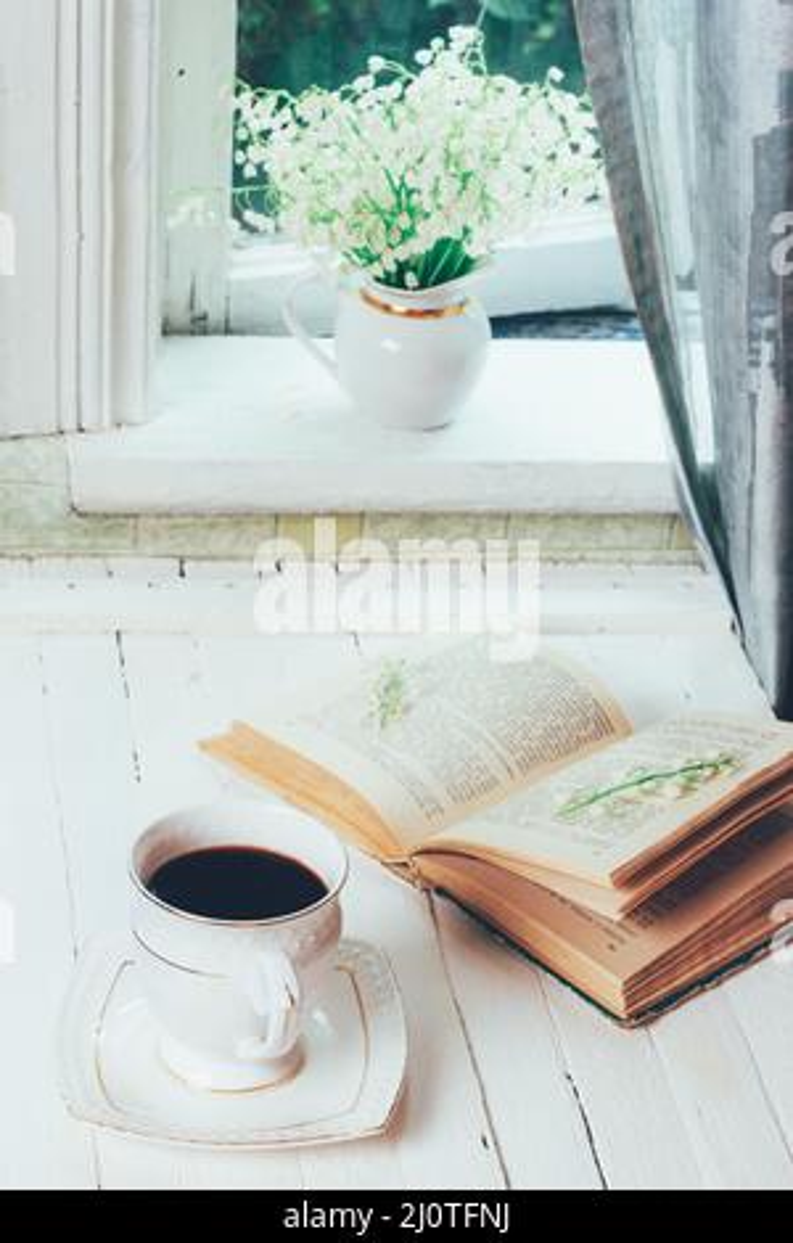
Prompt: what depth is the bouquet of lily of the valley near (416, 162) at
Response: 1.71 m.

Prompt: Say how far the white ceramic pitcher near (403, 350) is from the white ceramic cup near (228, 961).
Response: 0.53 m.

Prompt: What's the camera depth reading for the white ceramic pitcher near (403, 350)?
Response: 1.73 m.

Prompt: The surface at (212, 1061) vs the surface at (96, 51): is the first one nearer the camera?
Response: Yes.

Prompt: The white ceramic cup near (228, 961): less than 3 m from camera?
Response: Yes.

Prompt: closer to camera: the surface at (112, 453) or the white square saucer near (241, 1120)?
Response: The white square saucer near (241, 1120).

Prompt: i need the depth for the surface at (775, 167)
Response: 1.58 m.

Prompt: Between the white square saucer near (241, 1120) and the bouquet of lily of the valley near (416, 162), how far is it?
Response: 0.61 m.

